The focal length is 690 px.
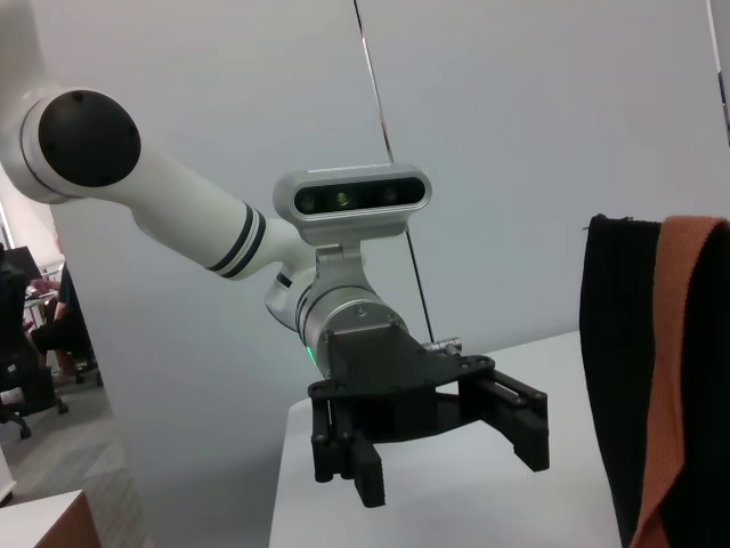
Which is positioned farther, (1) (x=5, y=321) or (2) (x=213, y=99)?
(1) (x=5, y=321)

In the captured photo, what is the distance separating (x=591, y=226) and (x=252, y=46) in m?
0.589

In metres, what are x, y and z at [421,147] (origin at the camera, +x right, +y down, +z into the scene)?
(0.058, -0.153, 0.822)

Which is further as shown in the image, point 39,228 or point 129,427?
point 39,228

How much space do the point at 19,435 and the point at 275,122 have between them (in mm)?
3181

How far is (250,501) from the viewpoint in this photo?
86.8 centimetres

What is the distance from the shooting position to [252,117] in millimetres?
797

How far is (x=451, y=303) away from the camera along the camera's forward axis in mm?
856

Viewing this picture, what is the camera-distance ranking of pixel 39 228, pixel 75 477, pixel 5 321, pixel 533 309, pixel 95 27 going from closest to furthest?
pixel 95 27
pixel 533 309
pixel 75 477
pixel 5 321
pixel 39 228

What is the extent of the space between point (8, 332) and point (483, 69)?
320.0 cm

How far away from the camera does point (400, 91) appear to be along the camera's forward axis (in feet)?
2.657

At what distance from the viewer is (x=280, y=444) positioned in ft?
2.825

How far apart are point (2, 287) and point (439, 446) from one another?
125.98 inches

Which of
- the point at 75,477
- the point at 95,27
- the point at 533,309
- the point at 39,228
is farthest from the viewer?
the point at 39,228

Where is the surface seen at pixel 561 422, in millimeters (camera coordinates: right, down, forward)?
(166, 130, 612)

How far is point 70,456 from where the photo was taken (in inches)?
114.27

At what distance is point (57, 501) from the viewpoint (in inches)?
46.65

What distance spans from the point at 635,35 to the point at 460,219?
11.77 inches

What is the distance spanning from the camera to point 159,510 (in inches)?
33.77

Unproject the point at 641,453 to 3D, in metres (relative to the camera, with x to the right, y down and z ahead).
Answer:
(0.115, 0.076, 0.298)

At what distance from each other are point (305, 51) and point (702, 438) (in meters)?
0.644

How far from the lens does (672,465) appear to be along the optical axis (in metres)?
0.283

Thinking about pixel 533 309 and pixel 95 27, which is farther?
pixel 533 309
